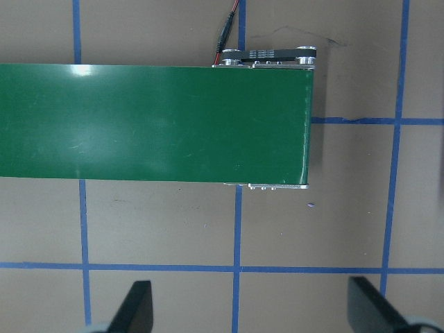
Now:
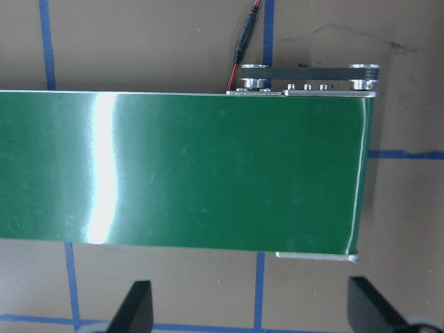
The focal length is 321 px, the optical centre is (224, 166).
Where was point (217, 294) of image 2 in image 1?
[204, 237]
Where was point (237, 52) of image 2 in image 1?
[219, 44]
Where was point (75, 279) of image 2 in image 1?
[87, 227]
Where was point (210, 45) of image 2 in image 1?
[199, 39]
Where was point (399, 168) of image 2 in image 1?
[339, 131]
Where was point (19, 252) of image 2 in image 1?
[40, 204]
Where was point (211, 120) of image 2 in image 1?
[201, 84]
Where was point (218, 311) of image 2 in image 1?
[205, 252]
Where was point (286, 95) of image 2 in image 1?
[253, 67]
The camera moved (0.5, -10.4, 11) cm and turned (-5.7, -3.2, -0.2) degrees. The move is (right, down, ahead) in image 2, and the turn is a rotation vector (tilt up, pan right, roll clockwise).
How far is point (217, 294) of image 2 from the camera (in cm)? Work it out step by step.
Match in image 1: (204, 237)
Lens distortion: small
Without the rotation = (204, 237) rotated by (5.7, 3.2, 0.2) degrees = (222, 204)
Disparity in y = 204 − 294 = -90 px
Pixels from centre = 204 − 166 = 38 px
Depth = (focal length × move down − pixels from centre × move ahead) / disparity = (321 × (-10.4) − 38 × 11) / (-90) = (-3338.4 − 418) / (-90) = -3756.4 / (-90) = 41.7 cm
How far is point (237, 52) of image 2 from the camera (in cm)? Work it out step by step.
Match in image 1: (219, 44)
Lens distortion: small
Without the rotation = (219, 44) rotated by (5.7, 3.2, 0.2) degrees = (238, 6)
Disparity in y = 6 − 52 = -46 px
Pixels from centre = 6 − 166 = -160 px
Depth = (focal length × move down − pixels from centre × move ahead) / disparity = (321 × (-10.4) − (-160) × 11) / (-46) = (-3338.4 − (-1760)) / (-46) = -1578.4 / (-46) = 34.3 cm
